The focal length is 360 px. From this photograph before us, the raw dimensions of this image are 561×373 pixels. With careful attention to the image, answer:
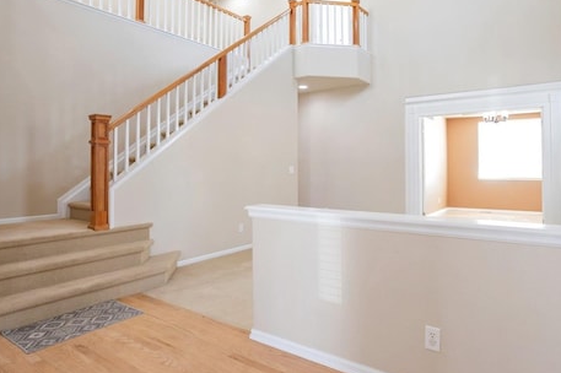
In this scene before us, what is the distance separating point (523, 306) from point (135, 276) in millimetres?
3194

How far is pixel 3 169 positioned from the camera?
4195 millimetres

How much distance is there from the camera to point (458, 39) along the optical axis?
507cm

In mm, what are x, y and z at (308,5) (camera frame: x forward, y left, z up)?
(5719, -474, 2962)

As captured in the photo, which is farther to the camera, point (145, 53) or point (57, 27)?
point (145, 53)

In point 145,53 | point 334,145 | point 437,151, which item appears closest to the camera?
point 145,53

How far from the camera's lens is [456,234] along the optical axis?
66.9 inches

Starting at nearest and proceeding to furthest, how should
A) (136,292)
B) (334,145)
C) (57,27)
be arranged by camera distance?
(136,292) → (57,27) → (334,145)

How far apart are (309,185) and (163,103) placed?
300 centimetres

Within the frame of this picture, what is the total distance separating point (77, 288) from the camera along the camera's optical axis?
3.20m

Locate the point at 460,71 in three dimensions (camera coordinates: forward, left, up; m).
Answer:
(5.06, -2.69, 1.71)

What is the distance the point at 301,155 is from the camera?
710cm

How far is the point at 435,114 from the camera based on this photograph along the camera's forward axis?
210 inches

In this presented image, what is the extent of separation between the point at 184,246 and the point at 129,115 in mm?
1626

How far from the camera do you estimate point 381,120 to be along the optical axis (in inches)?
233

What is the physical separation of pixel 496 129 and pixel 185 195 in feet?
24.6

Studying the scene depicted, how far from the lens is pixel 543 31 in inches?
172

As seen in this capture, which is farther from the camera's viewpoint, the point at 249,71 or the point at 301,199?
the point at 301,199

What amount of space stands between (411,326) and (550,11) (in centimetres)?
478

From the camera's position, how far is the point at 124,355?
8.05ft

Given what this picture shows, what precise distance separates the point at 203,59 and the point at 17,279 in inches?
167

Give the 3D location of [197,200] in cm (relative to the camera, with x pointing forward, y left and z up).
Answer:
(459, 101, -16)

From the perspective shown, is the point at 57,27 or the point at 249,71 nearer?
the point at 57,27
